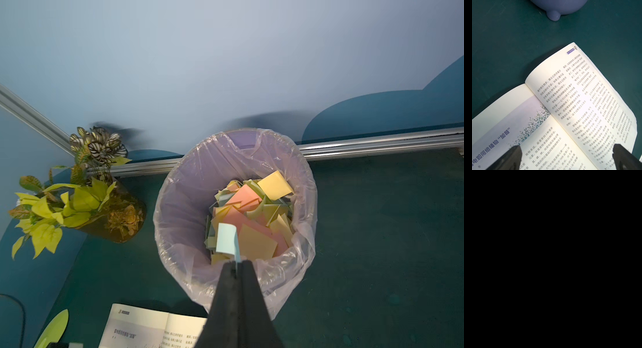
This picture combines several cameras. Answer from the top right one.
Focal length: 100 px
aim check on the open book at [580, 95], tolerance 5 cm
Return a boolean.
true

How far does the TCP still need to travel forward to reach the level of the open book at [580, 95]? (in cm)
9.3

